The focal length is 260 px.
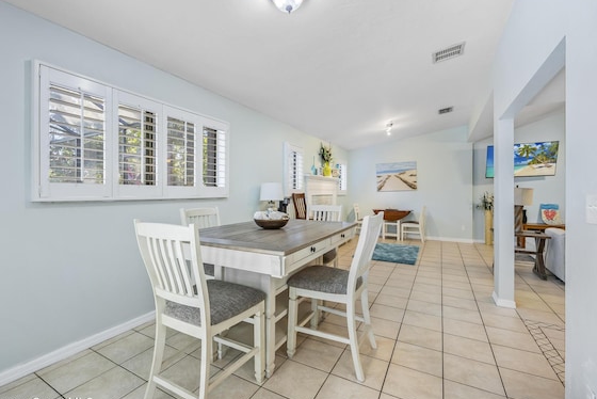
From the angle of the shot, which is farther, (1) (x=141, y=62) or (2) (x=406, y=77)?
(2) (x=406, y=77)

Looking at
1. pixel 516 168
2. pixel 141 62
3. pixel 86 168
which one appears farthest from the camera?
pixel 516 168

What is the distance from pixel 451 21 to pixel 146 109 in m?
2.85

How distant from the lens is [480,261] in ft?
14.8

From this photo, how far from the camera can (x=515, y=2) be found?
87.1 inches

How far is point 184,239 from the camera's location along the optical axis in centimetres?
116

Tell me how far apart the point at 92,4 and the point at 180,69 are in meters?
0.87

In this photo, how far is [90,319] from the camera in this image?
1950 millimetres

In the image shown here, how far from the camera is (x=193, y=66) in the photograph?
2429 mm

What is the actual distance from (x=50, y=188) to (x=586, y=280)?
116 inches

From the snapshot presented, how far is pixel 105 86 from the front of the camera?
1971mm

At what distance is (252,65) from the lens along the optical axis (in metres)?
2.57

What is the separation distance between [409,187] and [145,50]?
6.25 meters

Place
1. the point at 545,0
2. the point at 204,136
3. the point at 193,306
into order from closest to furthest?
1. the point at 193,306
2. the point at 545,0
3. the point at 204,136

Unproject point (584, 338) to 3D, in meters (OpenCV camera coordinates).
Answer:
(1.17, 0.57, 1.12)

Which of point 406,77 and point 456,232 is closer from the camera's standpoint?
point 406,77

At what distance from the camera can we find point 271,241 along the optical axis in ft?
5.47

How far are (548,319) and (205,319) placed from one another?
3.08 m

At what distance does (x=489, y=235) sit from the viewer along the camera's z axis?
18.9ft

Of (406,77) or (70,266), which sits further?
(406,77)

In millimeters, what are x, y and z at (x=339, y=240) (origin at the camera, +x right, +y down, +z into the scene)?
(335, 341, 2193)

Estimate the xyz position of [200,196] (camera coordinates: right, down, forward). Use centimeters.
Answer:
(-108, -3, 281)

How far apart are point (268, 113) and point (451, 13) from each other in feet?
7.96
